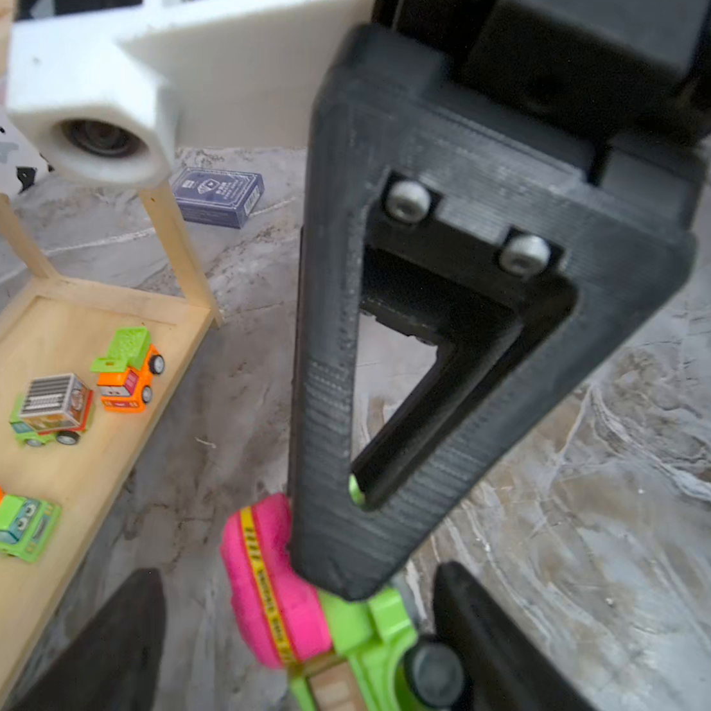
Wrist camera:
1. Does the hand's line of travel pass the toy truck near (132, 361) at a distance of 5 centimetres or less? True or false?
false
2. How far must the end effector move forward until its tips are level with the toy truck near (132, 361)? Use centimetres. Roughly is fine. Don't use digits.
eighteen centimetres
